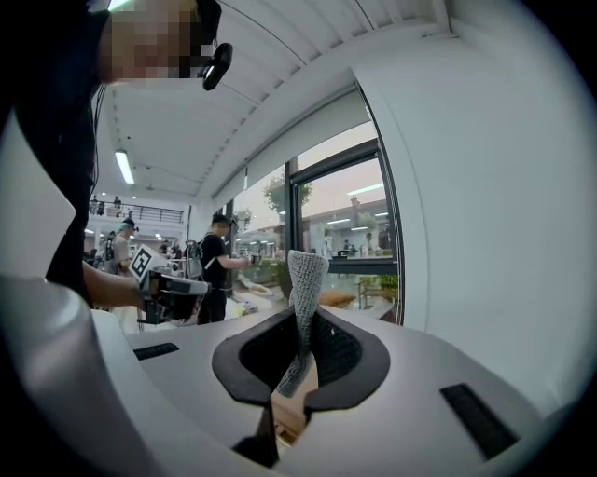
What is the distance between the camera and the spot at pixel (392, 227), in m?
Roughly 0.781 m.
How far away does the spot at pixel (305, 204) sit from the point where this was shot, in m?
Depth: 1.273 m.
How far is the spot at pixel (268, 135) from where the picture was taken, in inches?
Looks like 59.8 in.
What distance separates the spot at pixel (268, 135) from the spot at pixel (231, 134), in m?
Around 0.752 m.
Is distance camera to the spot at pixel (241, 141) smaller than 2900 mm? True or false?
True
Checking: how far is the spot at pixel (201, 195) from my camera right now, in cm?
Its depth is about 310.8 cm.
